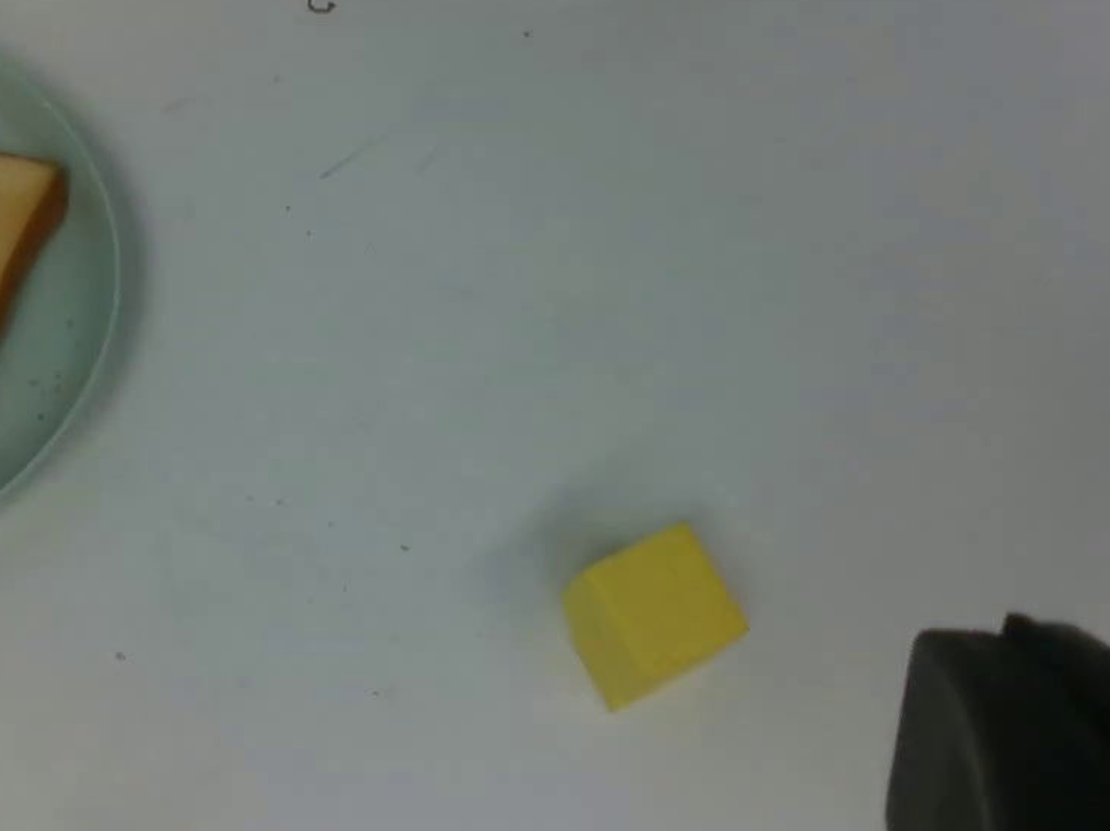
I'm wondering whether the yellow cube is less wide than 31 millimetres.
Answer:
no
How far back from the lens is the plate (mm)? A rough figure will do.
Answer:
about 406 millimetres
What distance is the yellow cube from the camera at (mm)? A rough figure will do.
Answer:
about 361 millimetres
